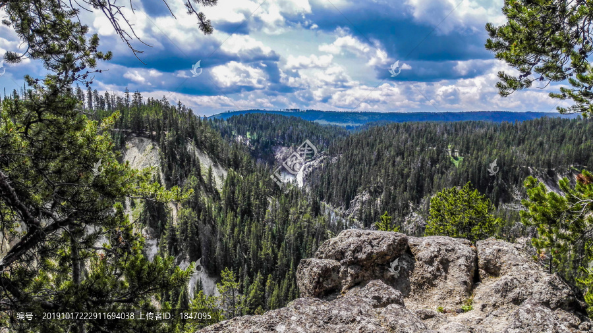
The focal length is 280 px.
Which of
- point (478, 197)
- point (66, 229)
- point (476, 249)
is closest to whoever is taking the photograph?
point (66, 229)

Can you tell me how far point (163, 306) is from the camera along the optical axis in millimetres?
7234

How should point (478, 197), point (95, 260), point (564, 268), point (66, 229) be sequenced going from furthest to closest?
1. point (564, 268)
2. point (478, 197)
3. point (95, 260)
4. point (66, 229)

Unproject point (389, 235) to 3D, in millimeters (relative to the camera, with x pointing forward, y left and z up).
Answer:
(12562, -4143, -3081)

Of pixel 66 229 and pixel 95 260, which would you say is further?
pixel 95 260

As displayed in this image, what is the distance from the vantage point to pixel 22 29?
601 cm

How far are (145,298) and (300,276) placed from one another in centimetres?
664

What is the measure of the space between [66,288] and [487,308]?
37.1 ft

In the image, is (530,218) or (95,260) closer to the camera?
(95,260)

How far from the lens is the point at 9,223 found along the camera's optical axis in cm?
625

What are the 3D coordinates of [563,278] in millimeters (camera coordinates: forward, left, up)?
(9086, -8627, -3636)

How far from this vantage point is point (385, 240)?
12.2m

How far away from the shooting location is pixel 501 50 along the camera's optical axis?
336 inches

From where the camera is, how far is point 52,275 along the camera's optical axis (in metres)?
7.29

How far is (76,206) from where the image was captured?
651 centimetres

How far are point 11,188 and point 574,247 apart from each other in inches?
535

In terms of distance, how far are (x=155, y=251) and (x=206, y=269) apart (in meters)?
15.0

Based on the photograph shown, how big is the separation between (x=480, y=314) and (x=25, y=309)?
1142 centimetres

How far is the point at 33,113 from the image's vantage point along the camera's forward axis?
6.07 meters

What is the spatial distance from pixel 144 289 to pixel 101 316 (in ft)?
3.18

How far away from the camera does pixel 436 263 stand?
1135cm

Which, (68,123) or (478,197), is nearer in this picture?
(68,123)

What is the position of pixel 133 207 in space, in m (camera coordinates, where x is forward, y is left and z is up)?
(13.39, 7.78, -1.96)
